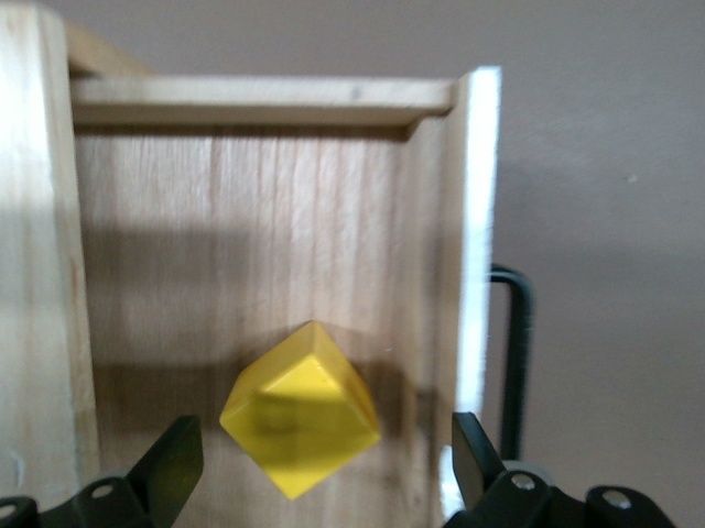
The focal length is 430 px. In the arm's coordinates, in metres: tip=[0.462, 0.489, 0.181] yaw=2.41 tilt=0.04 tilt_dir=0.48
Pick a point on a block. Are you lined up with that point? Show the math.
Block: pixel (300, 415)
Spot straight below the gripper: (328, 407)
Error right in the image ≈ -0.012 m
Error up in the image ≈ -0.003 m
Image right, in the arm's axes = (cos(yaw), sin(yaw)) = (cos(2.41), sin(2.41)) = (-0.744, 0.668)
Image up, in the arm's axes = (-sin(yaw), cos(yaw)) = (-0.668, -0.744)
Move = error right * image right + error up * image up = -0.012 * (-0.744, 0.668) + (-0.003) * (-0.668, -0.744) = (0.011, -0.006) m
New position = tip + move = (0.462, 0.489) + (0.011, -0.006) = (0.473, 0.483) m
Length of the move = sqrt(0.011^2 + (-0.006)^2) = 0.013 m
Lined up (within 0.02 m)? 0.013 < 0.02, so yes
